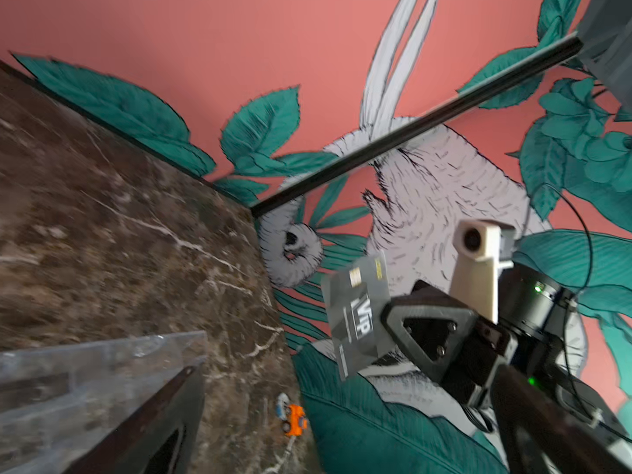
forward distance from the fingertips along the gripper's axis to the black Vip credit card (inches) ... 4.1
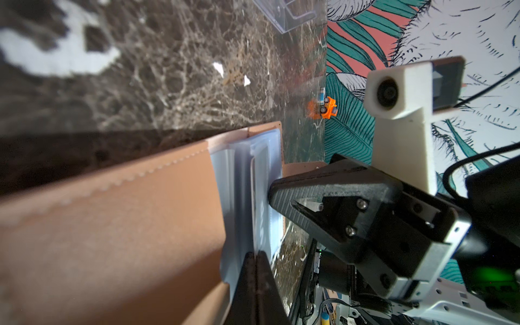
forward distance from the fingertips along the gripper's axis to the orange toy car (inches) ... 14.2
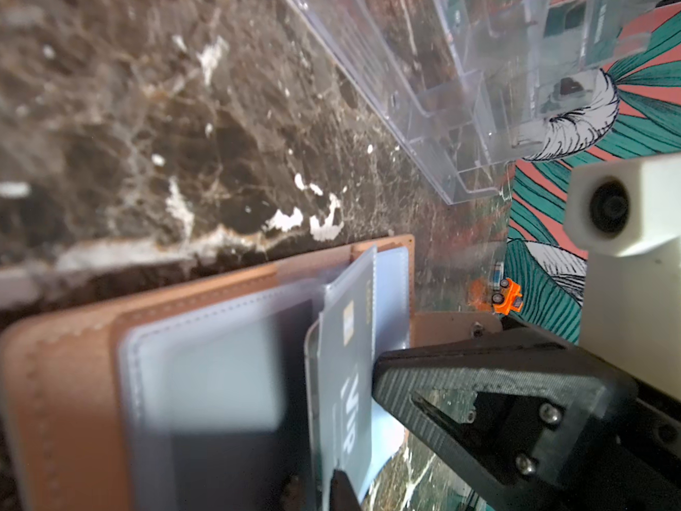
forward distance from the fingertips along the gripper's axis to the grey card at (341, 342) (inches) ... 0.9
